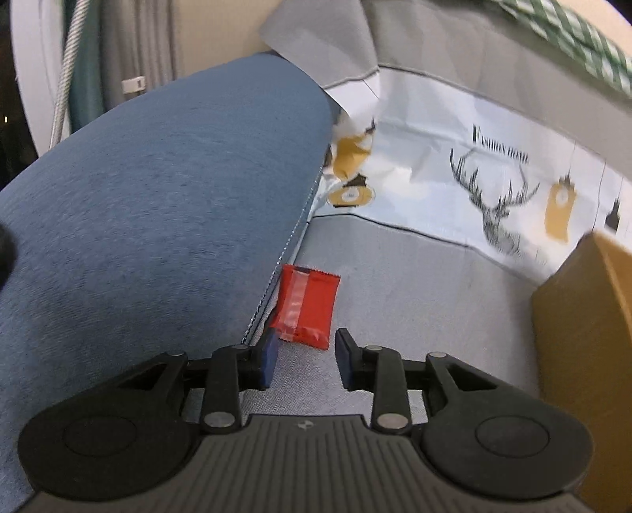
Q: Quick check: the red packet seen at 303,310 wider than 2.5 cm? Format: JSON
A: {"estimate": true}
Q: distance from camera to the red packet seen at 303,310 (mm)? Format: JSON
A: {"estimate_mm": 259}
